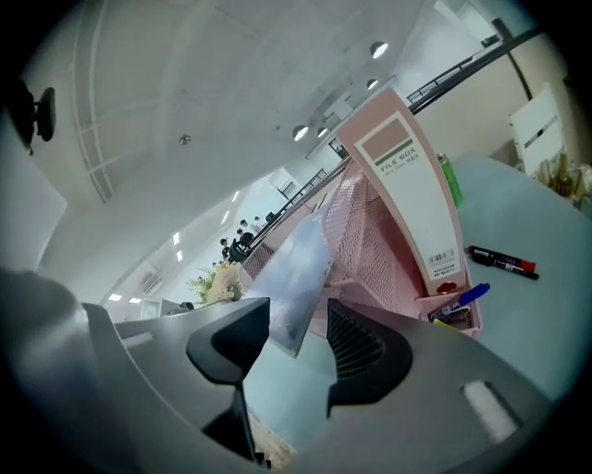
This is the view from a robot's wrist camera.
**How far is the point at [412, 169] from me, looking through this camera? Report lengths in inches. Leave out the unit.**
3.4

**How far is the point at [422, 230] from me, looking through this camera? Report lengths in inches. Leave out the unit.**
4.3

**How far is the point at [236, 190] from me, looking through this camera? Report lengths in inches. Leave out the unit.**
136.0

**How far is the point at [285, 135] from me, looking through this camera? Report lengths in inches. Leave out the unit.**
168.8

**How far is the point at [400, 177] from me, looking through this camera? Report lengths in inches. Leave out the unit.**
3.7

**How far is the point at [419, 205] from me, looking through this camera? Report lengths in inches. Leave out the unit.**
3.9

